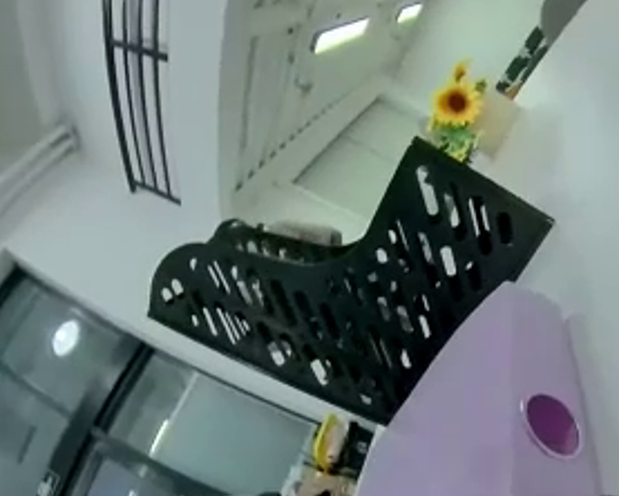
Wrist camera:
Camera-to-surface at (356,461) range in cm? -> ~213.7 cm.
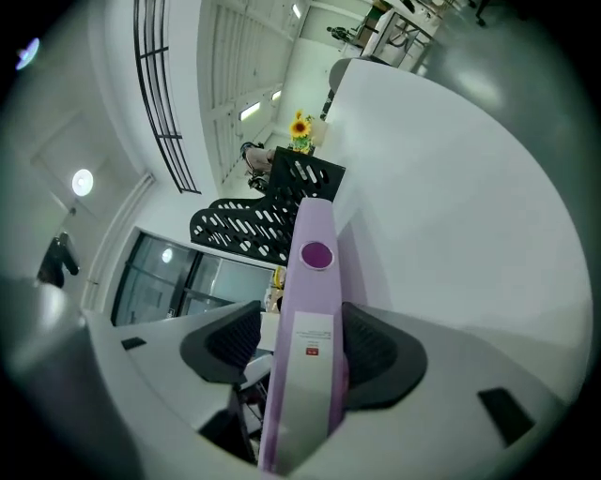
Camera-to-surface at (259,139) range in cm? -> ~465.3 cm.
